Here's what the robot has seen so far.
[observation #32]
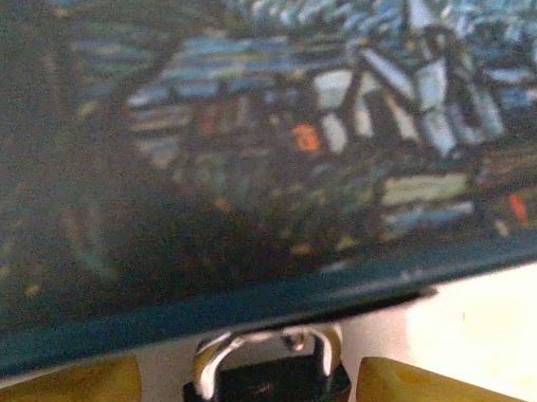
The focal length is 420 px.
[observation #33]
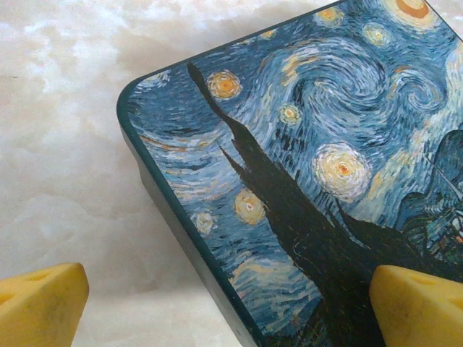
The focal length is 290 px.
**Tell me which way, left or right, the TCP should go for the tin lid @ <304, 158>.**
right

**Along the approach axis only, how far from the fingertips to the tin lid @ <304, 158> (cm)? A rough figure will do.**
approximately 3 cm

